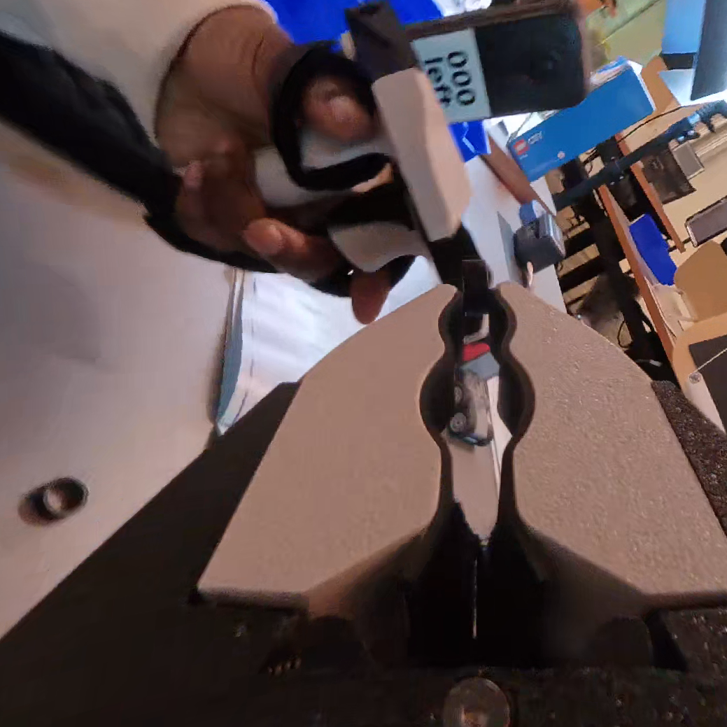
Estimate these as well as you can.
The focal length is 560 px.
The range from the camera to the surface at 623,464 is 7.5 cm.
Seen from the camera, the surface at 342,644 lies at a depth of 6.2 cm.
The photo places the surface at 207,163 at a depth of 23.1 cm.
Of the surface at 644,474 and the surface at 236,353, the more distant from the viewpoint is the surface at 236,353.
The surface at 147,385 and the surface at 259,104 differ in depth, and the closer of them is the surface at 259,104.
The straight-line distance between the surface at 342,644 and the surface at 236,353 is 26.1 cm.
